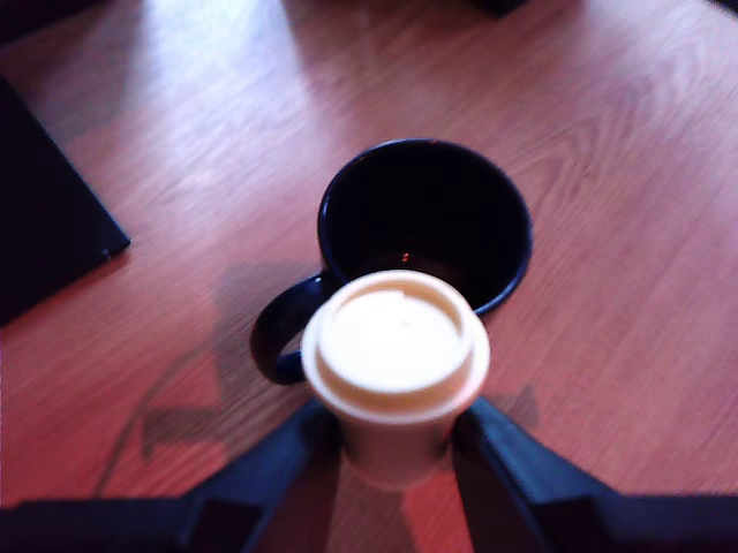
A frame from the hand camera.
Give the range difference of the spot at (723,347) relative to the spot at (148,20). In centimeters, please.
-9.5 cm.
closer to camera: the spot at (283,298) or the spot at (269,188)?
The spot at (283,298).
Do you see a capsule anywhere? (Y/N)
Y.
